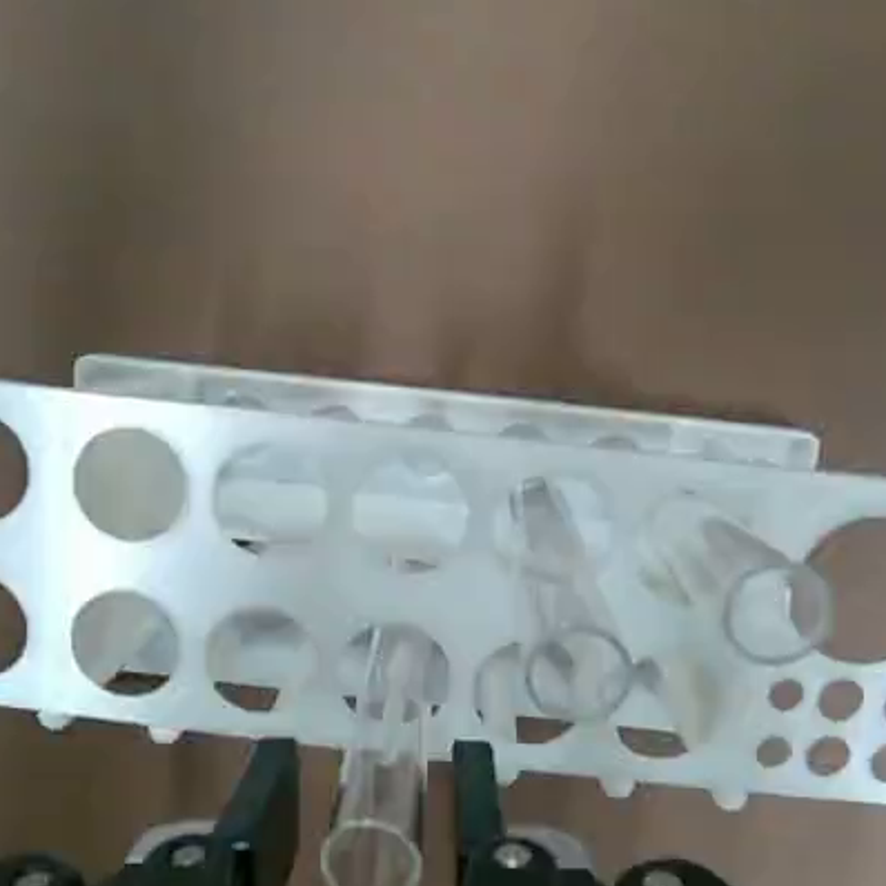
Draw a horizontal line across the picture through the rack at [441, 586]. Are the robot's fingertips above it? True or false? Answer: False.
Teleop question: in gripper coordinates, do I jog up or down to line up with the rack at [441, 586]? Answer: Up.
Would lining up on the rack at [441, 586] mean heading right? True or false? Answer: True.
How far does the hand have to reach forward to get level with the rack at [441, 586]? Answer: 1.9 cm.
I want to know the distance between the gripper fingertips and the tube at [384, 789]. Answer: 1.8 cm.
